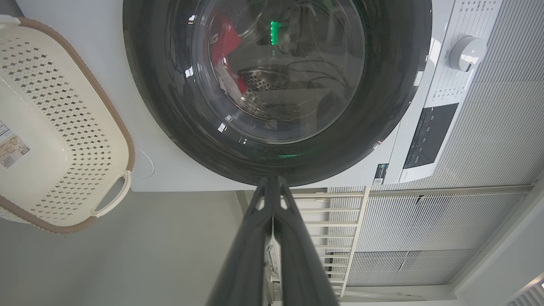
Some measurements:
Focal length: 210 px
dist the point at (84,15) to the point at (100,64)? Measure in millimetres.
approximately 80 mm
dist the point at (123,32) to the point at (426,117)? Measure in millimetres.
approximately 566 mm
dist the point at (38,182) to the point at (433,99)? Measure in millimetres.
approximately 732 mm
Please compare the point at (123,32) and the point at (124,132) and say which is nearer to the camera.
the point at (123,32)
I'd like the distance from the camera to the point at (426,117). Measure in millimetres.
approximately 392 mm
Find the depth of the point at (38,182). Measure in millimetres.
approximately 357 mm
